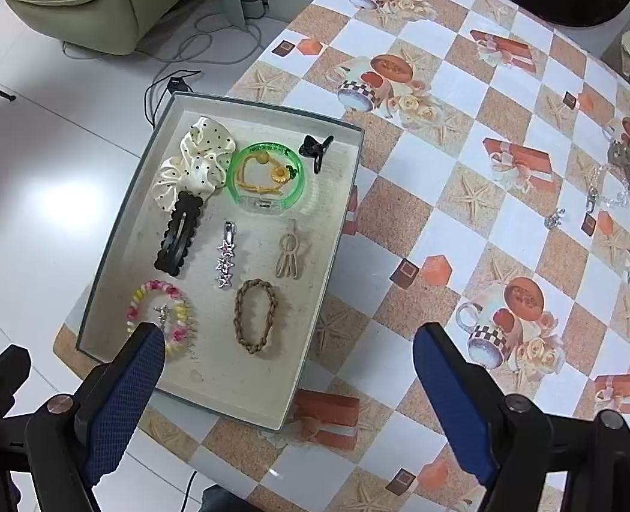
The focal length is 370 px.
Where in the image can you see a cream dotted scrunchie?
[196, 164]

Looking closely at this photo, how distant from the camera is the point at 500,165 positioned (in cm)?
36.6

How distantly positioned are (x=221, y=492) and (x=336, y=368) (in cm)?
31.3

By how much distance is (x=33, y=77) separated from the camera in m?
1.08

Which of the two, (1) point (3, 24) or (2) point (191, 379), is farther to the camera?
(1) point (3, 24)

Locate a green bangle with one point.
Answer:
(268, 179)

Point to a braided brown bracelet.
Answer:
(256, 317)

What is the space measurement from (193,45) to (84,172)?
0.57 metres

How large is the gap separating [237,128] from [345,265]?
18.5 cm

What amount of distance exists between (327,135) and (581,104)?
370 millimetres

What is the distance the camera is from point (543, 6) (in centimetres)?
70.9

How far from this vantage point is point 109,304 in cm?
32.7

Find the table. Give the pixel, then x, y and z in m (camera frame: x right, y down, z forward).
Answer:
(478,122), at (0.192, -0.150, 0.378)

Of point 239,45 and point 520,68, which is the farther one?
point 239,45

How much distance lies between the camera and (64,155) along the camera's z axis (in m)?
1.00

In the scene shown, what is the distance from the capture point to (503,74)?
15.40 inches

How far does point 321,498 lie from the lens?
29.6 cm

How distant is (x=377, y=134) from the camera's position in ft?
1.23

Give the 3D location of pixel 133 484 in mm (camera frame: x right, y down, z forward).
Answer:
(-483, 647, 790)

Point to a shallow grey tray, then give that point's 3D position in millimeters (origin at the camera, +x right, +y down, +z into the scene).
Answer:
(106, 269), at (-202, 16, 319)

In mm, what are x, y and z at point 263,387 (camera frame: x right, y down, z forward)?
(-46, 120, 321)

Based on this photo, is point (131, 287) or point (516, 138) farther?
point (516, 138)

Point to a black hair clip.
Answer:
(178, 233)
